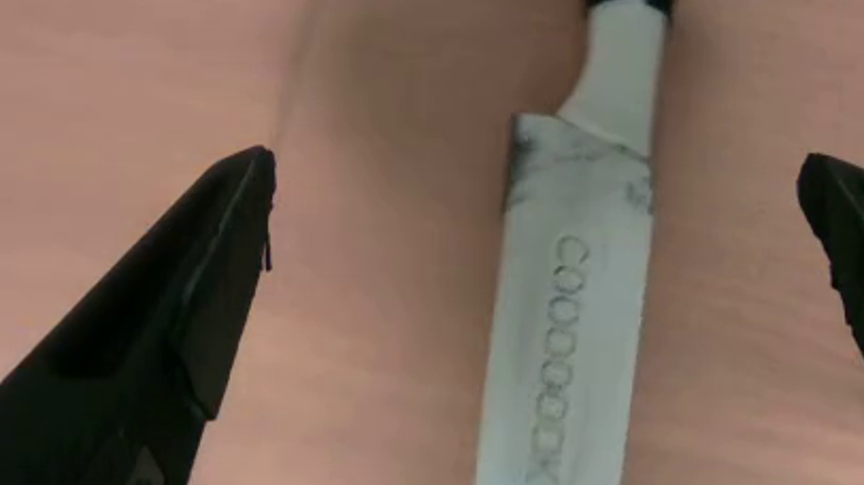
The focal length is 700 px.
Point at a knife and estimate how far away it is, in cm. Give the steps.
Position in the image: (579, 360)
Endpoints: (509, 173), (651, 189)
Size in pixels = √((651 - 509)² + (189 - 173)²) = 143 px
True size ≈ 4.5 cm
Depth = focal length · true size / size in pixels = 700 · 4.5 / 143 = 22.0 cm
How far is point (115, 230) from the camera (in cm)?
22.7
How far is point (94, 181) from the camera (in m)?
0.230
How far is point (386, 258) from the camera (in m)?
0.228
